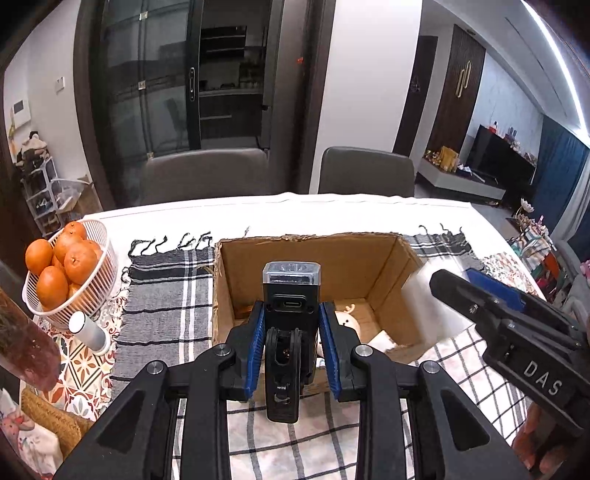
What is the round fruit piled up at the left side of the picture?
Oranges
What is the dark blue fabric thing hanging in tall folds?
A curtain
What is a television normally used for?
It is used for watching programmes and films.
How much farther from the camera is the spot at pixel x=371, y=170 than the open cardboard box at x=384, y=273 in cm? Digits only.
34.9
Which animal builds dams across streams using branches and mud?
A beaver
